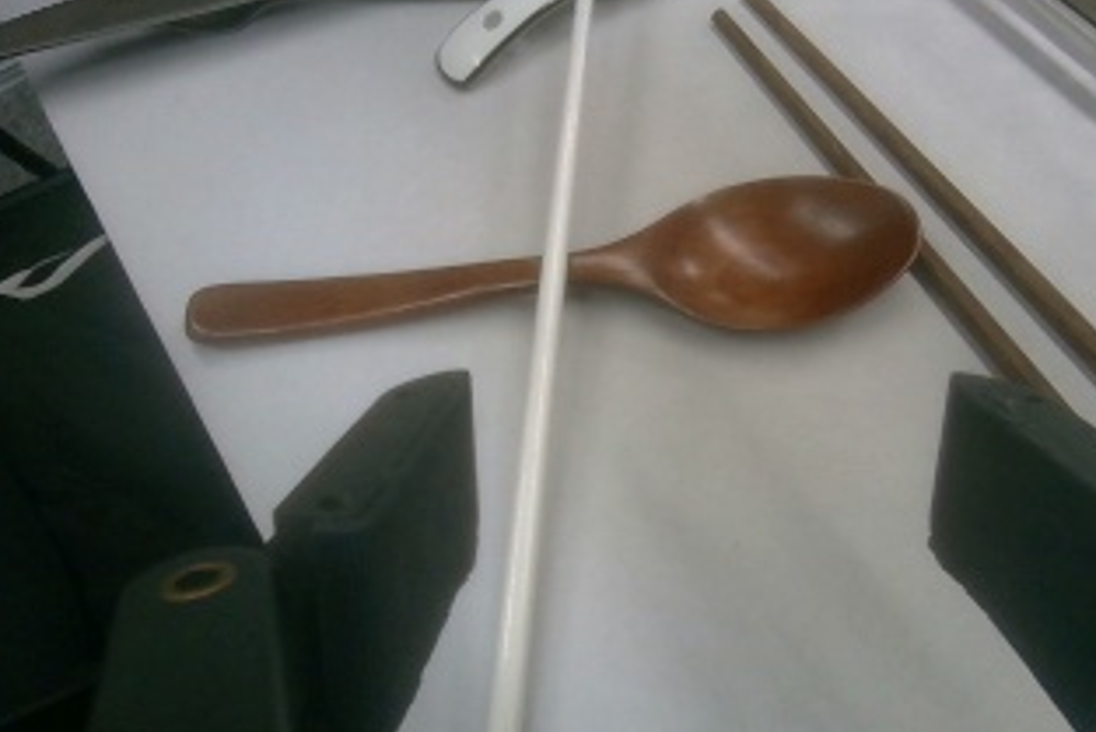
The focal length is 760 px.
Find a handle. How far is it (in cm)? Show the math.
Pixel: (278, 306)
Edges: (186, 317), (534, 286)
Size in the image = sqrt((534 - 186)**2 + (317 - 286)**2) = 349 px
Real size ~ 8.8 cm
Distance = focal length * real size / size in the image = 760 * 8.8 / 349 = 19.2 cm
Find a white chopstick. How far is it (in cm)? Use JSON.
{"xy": [516, 632], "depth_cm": 16.9}
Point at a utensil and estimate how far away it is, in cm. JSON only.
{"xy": [779, 250], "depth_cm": 17.9}
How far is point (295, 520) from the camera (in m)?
0.067
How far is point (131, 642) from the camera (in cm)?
5.7
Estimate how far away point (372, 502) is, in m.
0.070
